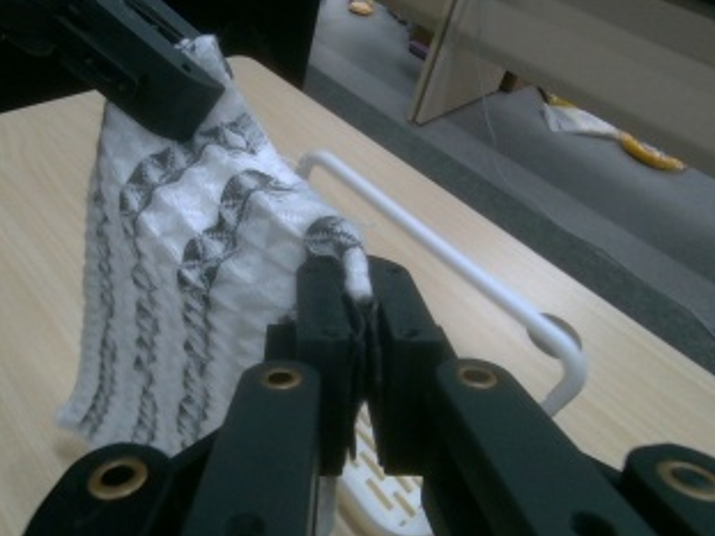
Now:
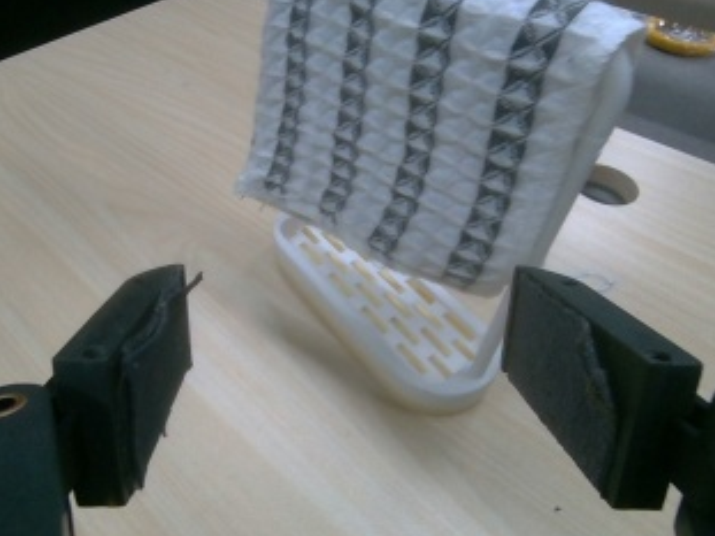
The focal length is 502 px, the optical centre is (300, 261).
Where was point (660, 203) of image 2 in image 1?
[596, 362]
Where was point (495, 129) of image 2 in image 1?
hidden
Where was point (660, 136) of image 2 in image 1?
[622, 241]
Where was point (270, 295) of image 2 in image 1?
hidden
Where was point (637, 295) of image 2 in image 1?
hidden
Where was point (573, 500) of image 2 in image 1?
out of view
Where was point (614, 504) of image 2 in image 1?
on the gripper
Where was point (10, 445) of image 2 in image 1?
on the gripper
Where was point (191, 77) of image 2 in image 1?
hidden
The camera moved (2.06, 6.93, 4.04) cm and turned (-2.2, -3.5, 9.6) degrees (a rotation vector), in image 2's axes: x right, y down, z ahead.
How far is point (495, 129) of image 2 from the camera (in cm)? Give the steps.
Match in image 1: hidden, so can't triangulate
Estimated depth ≈ 15.9 cm
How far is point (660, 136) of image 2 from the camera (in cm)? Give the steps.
Match in image 1: (622, 241)
Lens distortion: small
Without the rotation = (622, 241) rotated by (2.2, 3.5, -9.6) degrees = (659, 162)
Shift in y = 162 - 136 = 26 px
Pixels from centre = 162 - 261 = -99 px
Depth = (focal length × move down - pixels from centre × move ahead) / shift = (502 × 6.93 - (-99) × 4.04) / 26 = (3478.86 - (-399.96)) / 26 = 3878.82 / 26 = 149.2 cm
